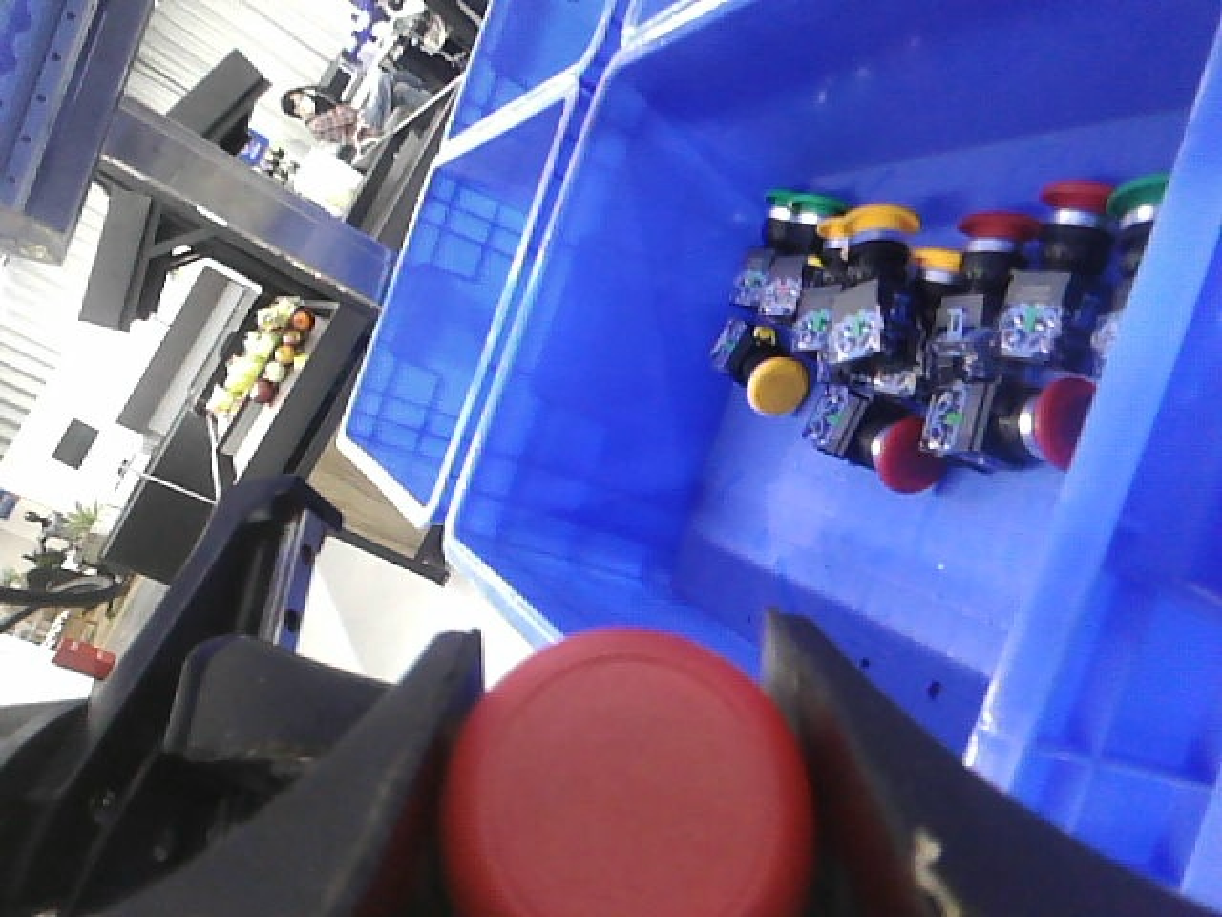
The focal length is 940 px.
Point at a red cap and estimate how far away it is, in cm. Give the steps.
Pixel: (625, 778)
Endpoints: (449, 772), (804, 772)
Apparent size = 804 - 449 = 355 px
Real size ~ 3.3 cm
Distance = focal length * real size / apparent size = 940 * 3.3 / 355 = 8.7 cm
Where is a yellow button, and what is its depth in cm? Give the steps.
Pixel: (778, 383)
Endpoints: (747, 385), (808, 385)
Apparent size = 808 - 747 = 61 px
Real size ~ 3.7 cm
Distance = focal length * real size / apparent size = 940 * 3.7 / 61 = 57.0 cm
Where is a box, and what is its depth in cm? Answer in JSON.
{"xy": [625, 497], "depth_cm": 61.5}
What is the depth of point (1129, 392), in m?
0.20
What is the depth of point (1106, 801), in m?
0.21
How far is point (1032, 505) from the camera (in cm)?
40.6
